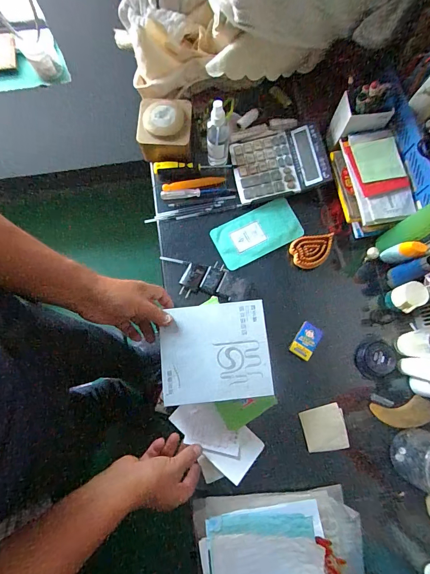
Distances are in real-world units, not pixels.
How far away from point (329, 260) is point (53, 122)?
3.382 feet

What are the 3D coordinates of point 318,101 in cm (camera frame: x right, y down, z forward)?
(20.3, -36.5, 65.1)

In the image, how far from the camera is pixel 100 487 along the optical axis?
403 mm

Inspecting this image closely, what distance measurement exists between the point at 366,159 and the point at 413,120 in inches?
3.67

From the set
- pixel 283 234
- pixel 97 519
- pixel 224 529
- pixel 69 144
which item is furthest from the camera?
pixel 69 144

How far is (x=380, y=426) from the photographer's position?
0.558m

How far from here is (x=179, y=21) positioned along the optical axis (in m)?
0.590

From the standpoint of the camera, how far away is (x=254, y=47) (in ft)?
1.847

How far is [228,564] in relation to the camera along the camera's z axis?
0.448 metres

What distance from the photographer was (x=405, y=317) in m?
0.585

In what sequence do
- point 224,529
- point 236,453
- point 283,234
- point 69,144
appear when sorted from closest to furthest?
point 224,529 < point 236,453 < point 283,234 < point 69,144

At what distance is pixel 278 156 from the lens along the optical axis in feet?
2.127

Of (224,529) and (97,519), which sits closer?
(97,519)

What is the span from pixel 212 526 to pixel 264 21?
0.770 meters

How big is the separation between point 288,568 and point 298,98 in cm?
78.6

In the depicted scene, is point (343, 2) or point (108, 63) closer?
point (343, 2)

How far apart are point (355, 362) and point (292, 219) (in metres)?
0.287

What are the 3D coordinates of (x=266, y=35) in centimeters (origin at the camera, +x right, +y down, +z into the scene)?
(8.5, -41.4, 54.3)

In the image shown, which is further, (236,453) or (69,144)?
(69,144)

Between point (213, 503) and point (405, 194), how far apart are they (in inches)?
23.56

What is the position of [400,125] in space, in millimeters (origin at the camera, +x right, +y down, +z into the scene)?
(323, -281, 574)

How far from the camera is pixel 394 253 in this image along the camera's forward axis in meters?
0.552

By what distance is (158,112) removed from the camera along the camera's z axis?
0.604 metres
